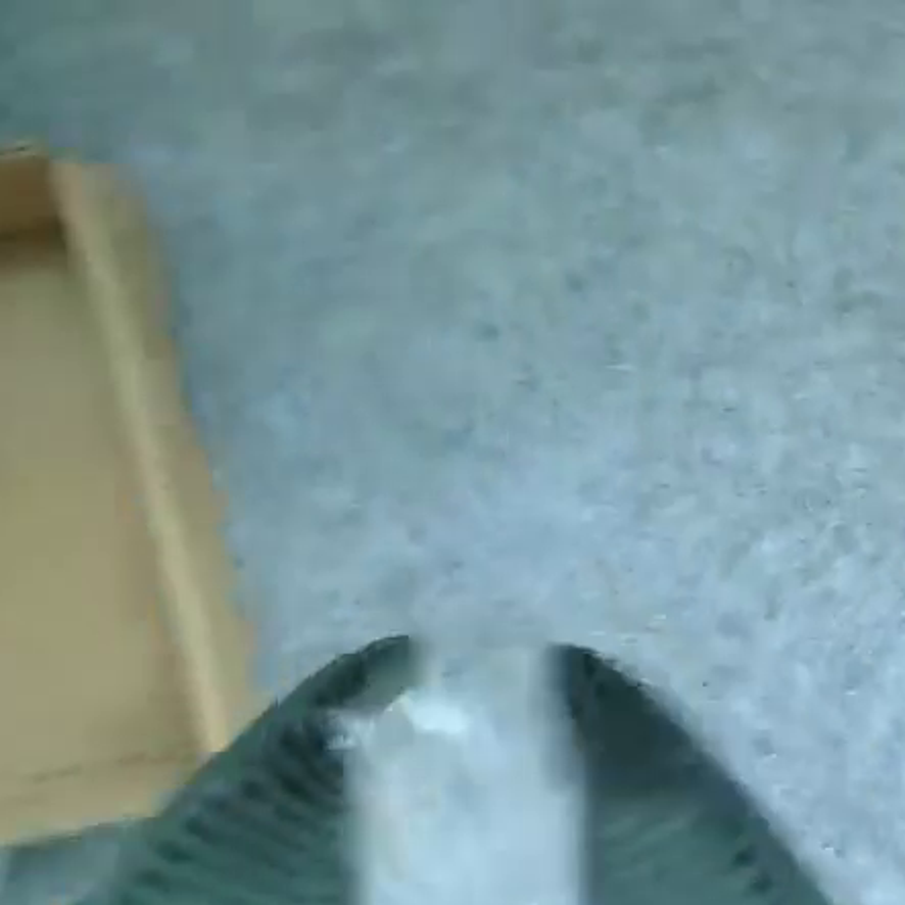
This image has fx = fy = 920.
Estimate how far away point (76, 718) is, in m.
0.252
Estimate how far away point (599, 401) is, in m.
0.258
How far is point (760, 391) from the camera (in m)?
0.260
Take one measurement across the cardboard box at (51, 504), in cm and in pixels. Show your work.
Physical size ≈ 15.7 cm
Edges: (51, 160), (51, 832)
Apparent size = 832 - 160 = 672 px
